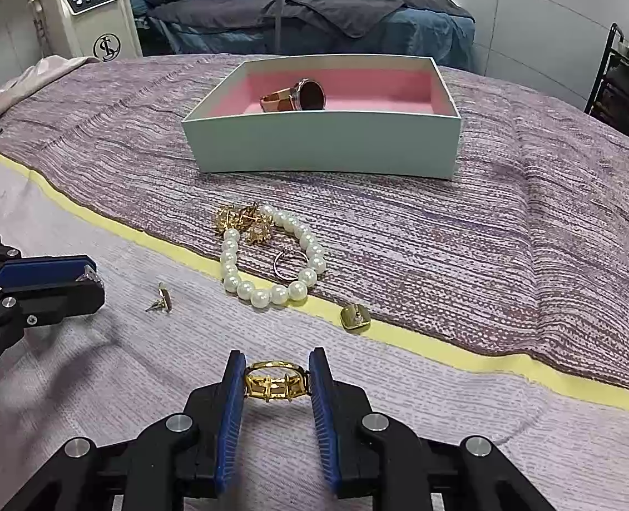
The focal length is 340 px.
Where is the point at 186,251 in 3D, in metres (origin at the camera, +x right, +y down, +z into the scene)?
(-0.078, -0.003, 0.198)

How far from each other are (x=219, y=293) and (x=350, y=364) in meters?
0.077

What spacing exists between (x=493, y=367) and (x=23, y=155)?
52.7 cm

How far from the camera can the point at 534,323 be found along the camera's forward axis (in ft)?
0.468

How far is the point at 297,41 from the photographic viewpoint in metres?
0.814

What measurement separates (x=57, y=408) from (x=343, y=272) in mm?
167

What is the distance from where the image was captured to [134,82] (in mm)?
446

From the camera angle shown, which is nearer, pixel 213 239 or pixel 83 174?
pixel 213 239

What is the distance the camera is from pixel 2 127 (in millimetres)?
407

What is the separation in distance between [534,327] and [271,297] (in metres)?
0.134

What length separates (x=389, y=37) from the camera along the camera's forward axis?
0.740 m

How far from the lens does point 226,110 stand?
292 mm

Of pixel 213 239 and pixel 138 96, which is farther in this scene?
pixel 138 96

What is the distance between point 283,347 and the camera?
0.149 meters

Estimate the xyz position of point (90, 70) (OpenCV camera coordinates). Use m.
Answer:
(-0.466, -0.410, 0.538)

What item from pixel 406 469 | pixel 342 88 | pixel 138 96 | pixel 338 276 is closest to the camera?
pixel 406 469

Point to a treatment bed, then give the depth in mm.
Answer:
(336, 19), 725 mm

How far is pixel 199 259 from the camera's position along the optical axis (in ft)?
0.634
